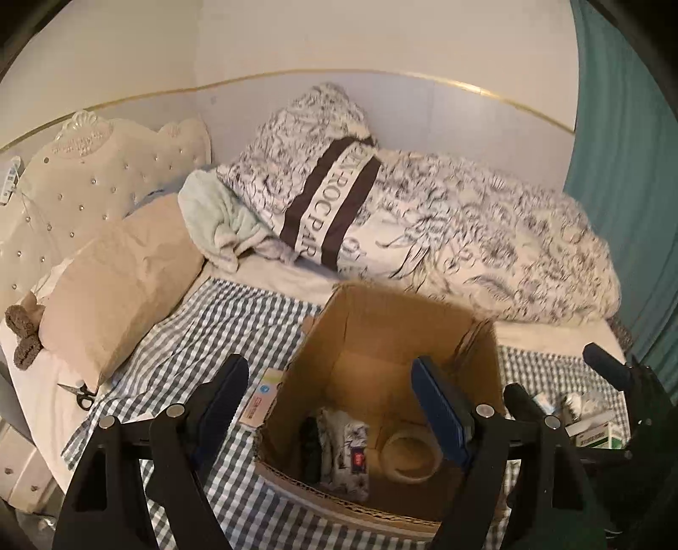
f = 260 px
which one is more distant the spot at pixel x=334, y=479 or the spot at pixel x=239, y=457 spot at pixel x=239, y=457
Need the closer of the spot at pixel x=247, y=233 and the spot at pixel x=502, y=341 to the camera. spot at pixel x=502, y=341
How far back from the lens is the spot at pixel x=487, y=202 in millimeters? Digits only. 580
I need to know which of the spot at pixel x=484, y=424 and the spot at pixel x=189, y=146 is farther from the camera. spot at pixel x=189, y=146
